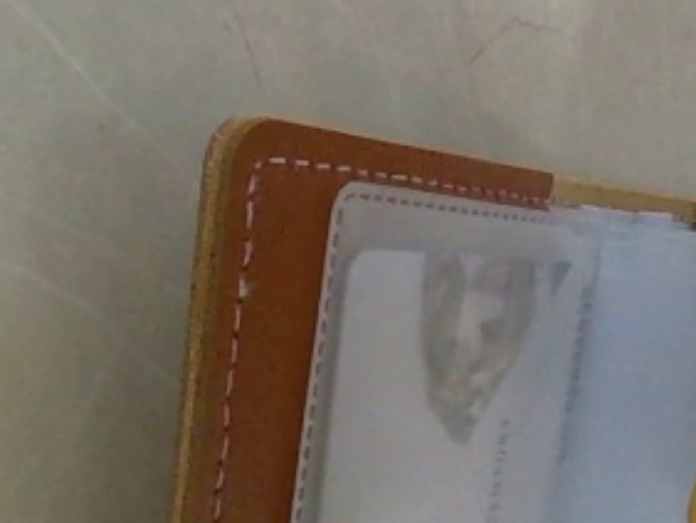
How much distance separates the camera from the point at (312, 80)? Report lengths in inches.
Around 4.5 in

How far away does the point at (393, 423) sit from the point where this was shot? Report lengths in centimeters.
Around 10.4 cm

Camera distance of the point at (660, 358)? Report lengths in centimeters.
Around 14.2 cm

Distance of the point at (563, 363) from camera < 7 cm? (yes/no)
No

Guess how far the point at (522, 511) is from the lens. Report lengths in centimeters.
Around 12.6 cm

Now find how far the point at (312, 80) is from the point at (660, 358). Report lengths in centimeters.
Around 6.8 cm

